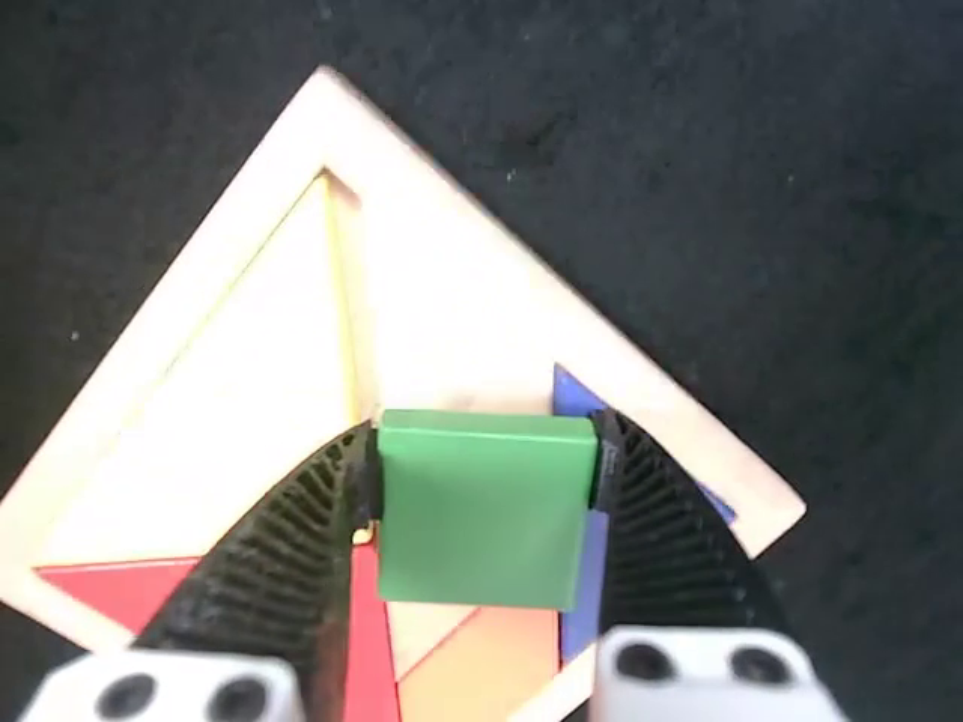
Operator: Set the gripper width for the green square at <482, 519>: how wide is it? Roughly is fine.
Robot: ~4 cm.
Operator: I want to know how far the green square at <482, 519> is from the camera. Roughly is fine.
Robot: ~13 cm.
